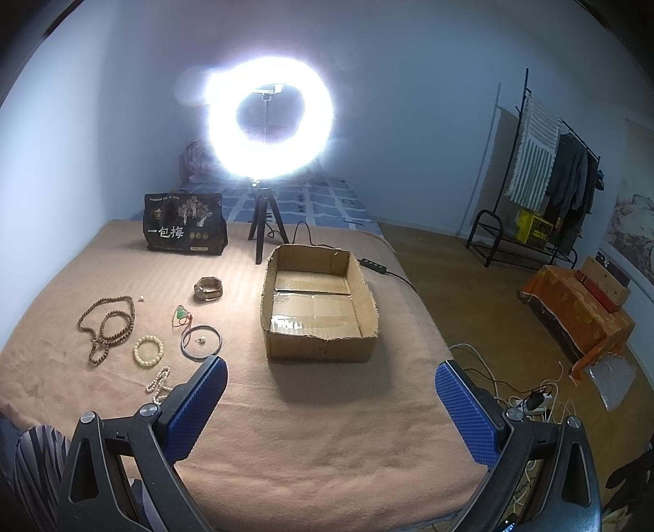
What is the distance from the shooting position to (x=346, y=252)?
0.552 metres

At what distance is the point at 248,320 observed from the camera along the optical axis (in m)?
0.420

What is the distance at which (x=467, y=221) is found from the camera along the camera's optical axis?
2026mm

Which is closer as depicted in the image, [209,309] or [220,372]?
[220,372]

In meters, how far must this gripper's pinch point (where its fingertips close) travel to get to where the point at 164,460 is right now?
0.098

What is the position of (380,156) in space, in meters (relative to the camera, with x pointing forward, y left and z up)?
(1.695, -0.386, 0.959)

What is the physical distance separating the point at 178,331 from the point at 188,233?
0.961 feet

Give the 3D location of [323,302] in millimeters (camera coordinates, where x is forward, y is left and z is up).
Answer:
(487, 12, -34)

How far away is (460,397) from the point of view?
0.266 feet

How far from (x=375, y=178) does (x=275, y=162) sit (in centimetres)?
147.9

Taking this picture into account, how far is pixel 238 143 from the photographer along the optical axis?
0.479m

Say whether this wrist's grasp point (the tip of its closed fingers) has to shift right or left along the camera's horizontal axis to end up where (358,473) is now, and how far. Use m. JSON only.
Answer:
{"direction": "right", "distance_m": 0.033}

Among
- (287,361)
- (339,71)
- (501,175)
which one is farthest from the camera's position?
(501,175)

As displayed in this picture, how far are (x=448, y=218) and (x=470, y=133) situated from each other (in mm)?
804

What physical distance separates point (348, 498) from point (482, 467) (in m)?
0.199

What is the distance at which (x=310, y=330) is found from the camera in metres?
0.415

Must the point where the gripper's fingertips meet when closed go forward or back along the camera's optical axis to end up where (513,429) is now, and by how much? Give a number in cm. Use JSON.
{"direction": "back", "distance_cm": 7.5}

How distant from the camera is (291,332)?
1.323ft

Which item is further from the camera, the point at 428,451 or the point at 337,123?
the point at 337,123

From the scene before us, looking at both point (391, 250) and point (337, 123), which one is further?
point (337, 123)

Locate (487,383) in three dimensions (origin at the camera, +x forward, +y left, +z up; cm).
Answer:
(74.8, -58.5, -36.6)

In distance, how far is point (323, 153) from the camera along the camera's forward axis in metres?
1.645

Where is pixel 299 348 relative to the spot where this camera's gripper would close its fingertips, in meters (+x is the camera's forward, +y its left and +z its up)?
(0.213, 0.043, -0.053)

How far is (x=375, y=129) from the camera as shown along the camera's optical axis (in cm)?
156.3

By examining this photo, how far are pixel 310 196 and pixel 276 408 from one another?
1.058 metres

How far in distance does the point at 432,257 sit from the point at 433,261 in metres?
0.078

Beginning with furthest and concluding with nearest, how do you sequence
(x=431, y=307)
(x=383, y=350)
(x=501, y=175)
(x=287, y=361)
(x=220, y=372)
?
(x=501, y=175) > (x=431, y=307) > (x=383, y=350) > (x=287, y=361) > (x=220, y=372)
